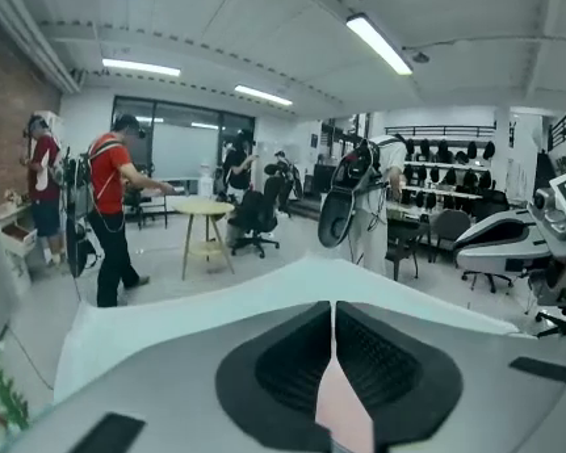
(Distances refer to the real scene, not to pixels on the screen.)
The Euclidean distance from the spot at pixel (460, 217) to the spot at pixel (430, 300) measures 2.32m.
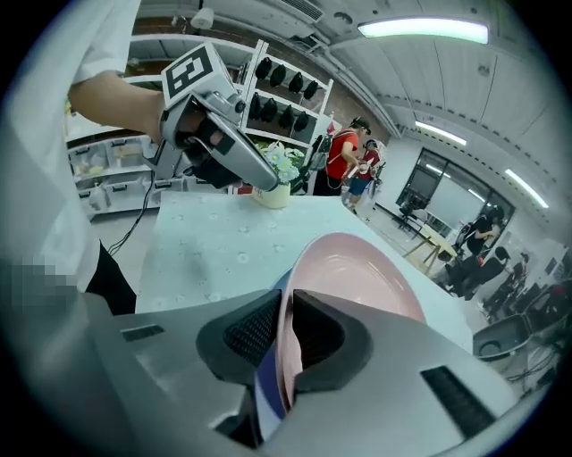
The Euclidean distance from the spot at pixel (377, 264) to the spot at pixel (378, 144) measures 4.39m.
